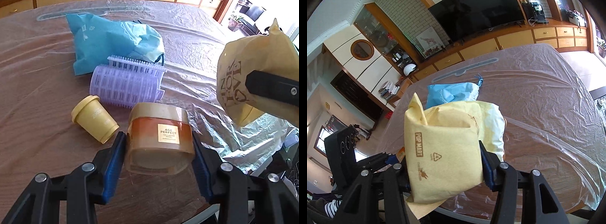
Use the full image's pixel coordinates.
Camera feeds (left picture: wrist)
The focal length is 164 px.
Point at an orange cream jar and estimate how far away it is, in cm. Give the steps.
Pixel: (161, 137)
Endpoints: (126, 136), (192, 143)
Size in pixels = sqrt((192 - 126)^2 + (143 - 136)^2) = 66 px
Physical size: about 4.2 cm
Distance = focal length * physical size / size in pixels = 164 * 4.2 / 66 = 10.4 cm
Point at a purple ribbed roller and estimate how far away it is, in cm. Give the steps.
Pixel: (129, 84)
Endpoints: (92, 75), (160, 89)
Size in pixels = sqrt((160 - 92)^2 + (89 - 75)^2) = 69 px
Physical size: about 7.5 cm
Distance = focal length * physical size / size in pixels = 164 * 7.5 / 69 = 17.8 cm
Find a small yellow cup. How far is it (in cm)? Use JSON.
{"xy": [94, 118], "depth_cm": 14.2}
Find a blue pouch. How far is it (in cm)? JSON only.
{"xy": [110, 41], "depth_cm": 18.3}
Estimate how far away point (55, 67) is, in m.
0.195
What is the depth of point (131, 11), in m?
0.339
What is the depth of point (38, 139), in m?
0.136
